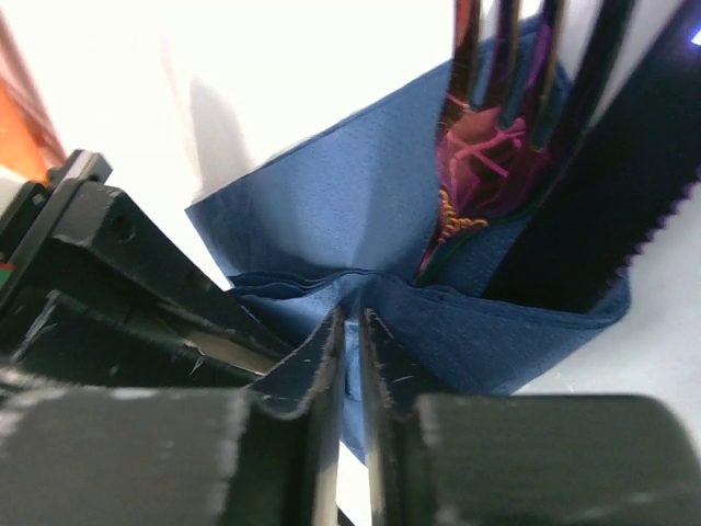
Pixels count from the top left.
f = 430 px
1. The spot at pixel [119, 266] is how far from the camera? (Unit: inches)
about 5.1 in
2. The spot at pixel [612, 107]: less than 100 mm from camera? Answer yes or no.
yes
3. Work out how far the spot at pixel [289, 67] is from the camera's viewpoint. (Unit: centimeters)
about 11.5 cm
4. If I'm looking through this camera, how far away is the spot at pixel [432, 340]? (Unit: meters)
about 0.120 m
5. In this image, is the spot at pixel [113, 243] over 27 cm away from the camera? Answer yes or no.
no
